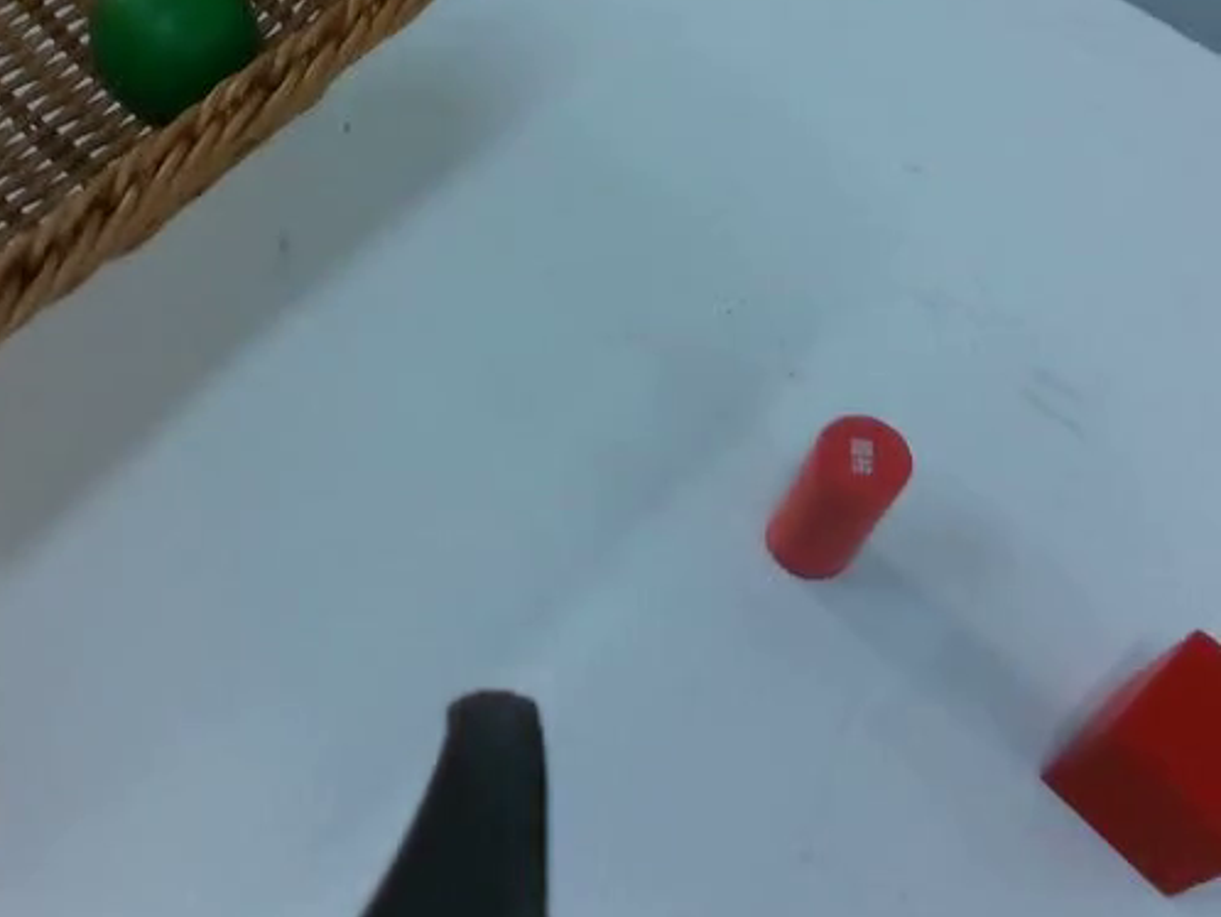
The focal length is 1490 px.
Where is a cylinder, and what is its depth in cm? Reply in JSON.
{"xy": [842, 496], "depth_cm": 44.7}
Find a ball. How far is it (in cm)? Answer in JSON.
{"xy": [172, 33], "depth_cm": 45.7}
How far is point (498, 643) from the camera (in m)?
0.476
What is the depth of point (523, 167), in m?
0.576
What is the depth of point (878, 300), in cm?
55.3
